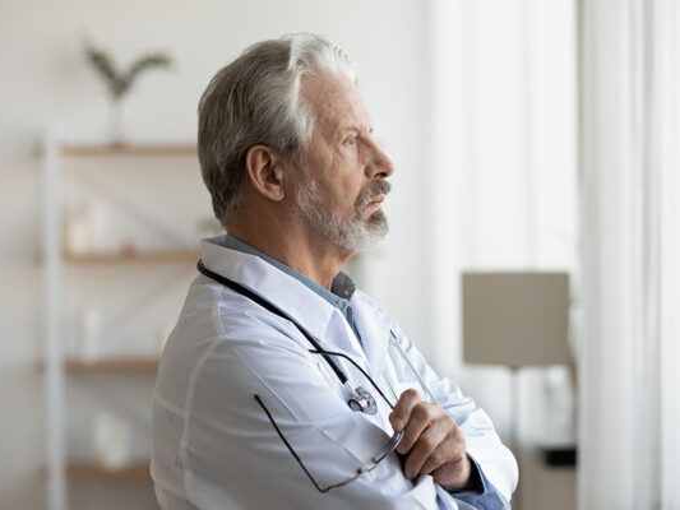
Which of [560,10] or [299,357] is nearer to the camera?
[299,357]

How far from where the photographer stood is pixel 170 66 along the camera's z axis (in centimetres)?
412

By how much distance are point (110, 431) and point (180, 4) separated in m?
1.87

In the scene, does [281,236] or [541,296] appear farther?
[541,296]

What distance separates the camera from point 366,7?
13.6ft

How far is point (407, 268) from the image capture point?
163 inches

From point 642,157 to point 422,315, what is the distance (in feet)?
7.22

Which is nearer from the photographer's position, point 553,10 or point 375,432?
point 375,432

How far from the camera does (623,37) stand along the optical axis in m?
2.08

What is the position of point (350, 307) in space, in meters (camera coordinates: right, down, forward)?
(0.02, 0.08, 1.50)

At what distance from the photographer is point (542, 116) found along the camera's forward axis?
10.2 feet

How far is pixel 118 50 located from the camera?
13.6ft

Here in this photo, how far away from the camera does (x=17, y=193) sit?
13.6 ft

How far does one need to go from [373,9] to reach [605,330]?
2.41 m

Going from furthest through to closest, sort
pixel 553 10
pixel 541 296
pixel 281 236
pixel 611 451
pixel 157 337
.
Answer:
pixel 157 337, pixel 553 10, pixel 541 296, pixel 611 451, pixel 281 236

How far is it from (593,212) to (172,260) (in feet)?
7.19

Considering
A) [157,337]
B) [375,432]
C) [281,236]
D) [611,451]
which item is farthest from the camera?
[157,337]

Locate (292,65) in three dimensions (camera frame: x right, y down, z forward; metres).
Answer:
(-0.07, -0.28, 1.40)

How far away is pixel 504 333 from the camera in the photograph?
2.59 metres

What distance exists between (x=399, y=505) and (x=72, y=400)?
10.9ft

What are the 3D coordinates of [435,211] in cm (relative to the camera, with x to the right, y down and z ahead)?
(39, -18, 386)

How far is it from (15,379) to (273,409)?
333cm

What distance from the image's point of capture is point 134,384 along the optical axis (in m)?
4.19
